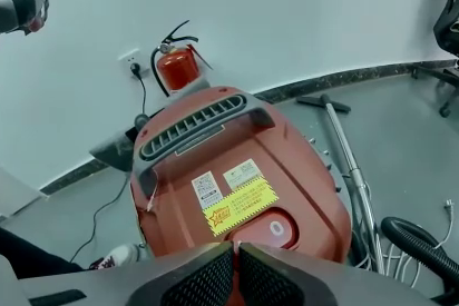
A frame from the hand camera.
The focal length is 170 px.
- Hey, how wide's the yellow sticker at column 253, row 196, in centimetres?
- It measures about 2.5 cm.
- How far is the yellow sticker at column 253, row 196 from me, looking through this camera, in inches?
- Its depth is about 5.5 in.
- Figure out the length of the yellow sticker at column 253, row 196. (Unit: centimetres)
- Estimated 6.0 cm.
